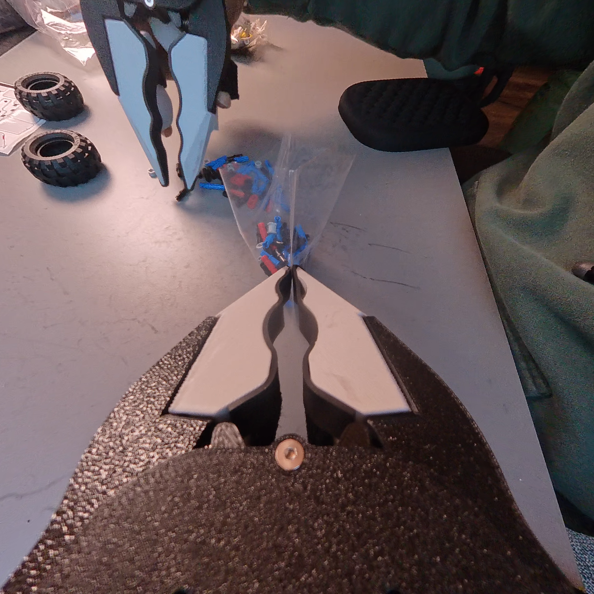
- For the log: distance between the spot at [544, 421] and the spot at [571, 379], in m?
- 0.039 m
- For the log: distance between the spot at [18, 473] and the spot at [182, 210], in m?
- 0.204 m
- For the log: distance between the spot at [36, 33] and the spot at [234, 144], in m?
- 0.376 m
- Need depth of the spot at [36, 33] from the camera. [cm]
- 35.7 cm
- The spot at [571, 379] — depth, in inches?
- 6.4 in
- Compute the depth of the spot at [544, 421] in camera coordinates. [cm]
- 17.8 cm
